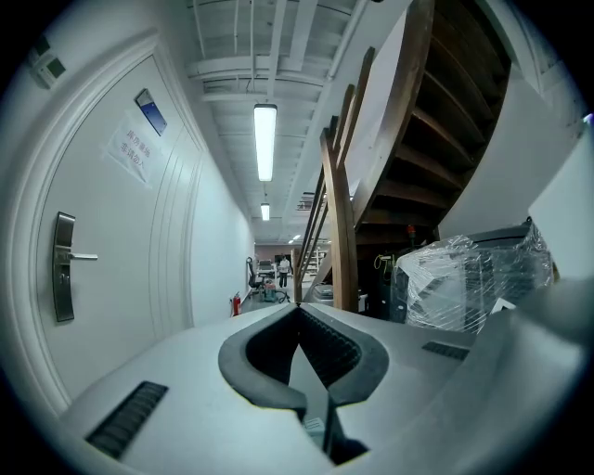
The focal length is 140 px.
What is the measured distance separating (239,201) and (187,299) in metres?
2.77

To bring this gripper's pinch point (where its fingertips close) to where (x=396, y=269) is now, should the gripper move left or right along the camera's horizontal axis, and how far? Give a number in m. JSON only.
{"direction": "right", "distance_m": 0.613}

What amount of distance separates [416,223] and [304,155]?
6.278ft

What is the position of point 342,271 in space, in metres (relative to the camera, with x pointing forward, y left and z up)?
(1.180, -0.380, -0.300)

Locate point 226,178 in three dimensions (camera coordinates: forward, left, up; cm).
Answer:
(227.5, 130.3, 107.1)

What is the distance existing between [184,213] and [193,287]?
2.485 ft

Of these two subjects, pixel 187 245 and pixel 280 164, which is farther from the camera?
pixel 280 164

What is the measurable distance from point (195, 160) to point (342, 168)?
1.56 m

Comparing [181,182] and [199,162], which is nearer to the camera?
[181,182]

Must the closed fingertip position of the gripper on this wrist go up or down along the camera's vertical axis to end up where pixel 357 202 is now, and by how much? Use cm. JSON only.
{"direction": "up", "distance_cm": 37.4}

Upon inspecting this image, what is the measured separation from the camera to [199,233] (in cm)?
141.2

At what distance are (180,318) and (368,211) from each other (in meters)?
1.97

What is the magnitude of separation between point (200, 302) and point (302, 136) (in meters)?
2.66

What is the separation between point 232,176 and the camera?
2584 mm

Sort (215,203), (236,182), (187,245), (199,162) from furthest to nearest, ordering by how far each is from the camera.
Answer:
(236,182) > (215,203) > (199,162) > (187,245)

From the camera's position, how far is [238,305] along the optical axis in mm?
2690

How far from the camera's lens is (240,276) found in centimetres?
331.9

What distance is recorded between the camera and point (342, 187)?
1.33 m

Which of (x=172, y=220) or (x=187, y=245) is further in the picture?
(x=187, y=245)

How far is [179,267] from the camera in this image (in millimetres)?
973

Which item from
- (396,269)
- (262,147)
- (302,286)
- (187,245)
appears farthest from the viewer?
(302,286)

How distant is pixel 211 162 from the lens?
1.57 m

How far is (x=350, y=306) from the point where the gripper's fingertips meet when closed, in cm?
126.4

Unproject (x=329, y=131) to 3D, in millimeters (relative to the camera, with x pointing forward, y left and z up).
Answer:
(1464, -374, 1311)

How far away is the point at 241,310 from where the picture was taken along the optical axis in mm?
3038

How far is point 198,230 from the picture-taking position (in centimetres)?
139.2

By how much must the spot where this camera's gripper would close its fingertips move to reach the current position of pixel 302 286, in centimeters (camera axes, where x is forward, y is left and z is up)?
(360.4, -8.7, -129.2)
